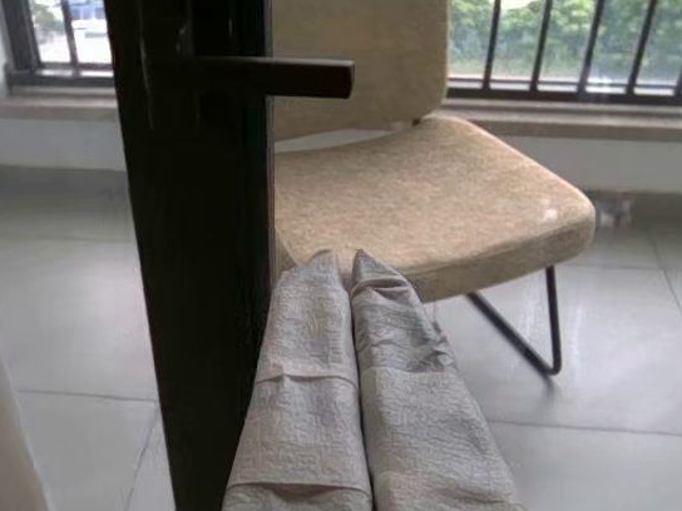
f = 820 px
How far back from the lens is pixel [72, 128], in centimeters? 204.3cm
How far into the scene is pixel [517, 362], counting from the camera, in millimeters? 1729mm
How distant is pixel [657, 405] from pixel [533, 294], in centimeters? 37.7cm
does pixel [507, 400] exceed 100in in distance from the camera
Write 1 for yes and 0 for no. 0
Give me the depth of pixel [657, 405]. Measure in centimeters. 163.5cm
